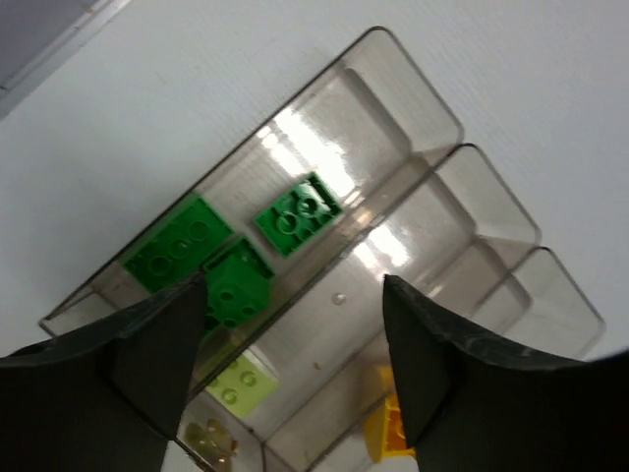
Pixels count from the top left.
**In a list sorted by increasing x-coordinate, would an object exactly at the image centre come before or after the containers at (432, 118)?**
before

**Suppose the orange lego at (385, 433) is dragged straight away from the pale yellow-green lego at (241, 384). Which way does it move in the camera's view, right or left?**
right

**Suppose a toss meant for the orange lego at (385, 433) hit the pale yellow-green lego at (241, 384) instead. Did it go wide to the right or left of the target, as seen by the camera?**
left

